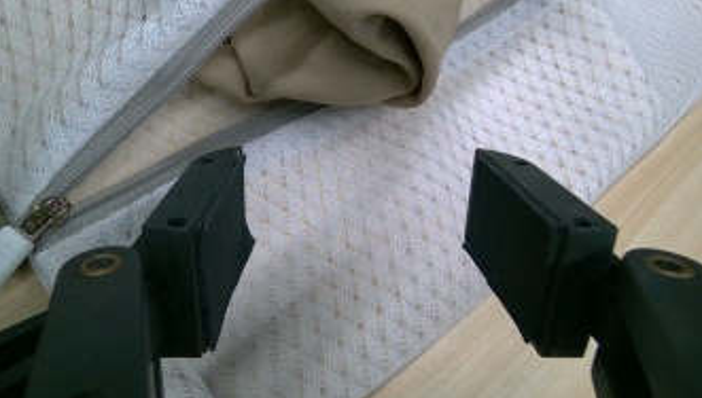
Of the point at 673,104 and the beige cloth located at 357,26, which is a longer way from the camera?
the point at 673,104
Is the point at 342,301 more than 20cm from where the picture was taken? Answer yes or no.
no
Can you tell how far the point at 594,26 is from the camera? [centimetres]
18.9cm
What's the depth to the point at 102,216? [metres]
0.113m
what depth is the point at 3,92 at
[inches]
4.4in
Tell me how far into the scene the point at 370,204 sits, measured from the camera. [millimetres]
143mm
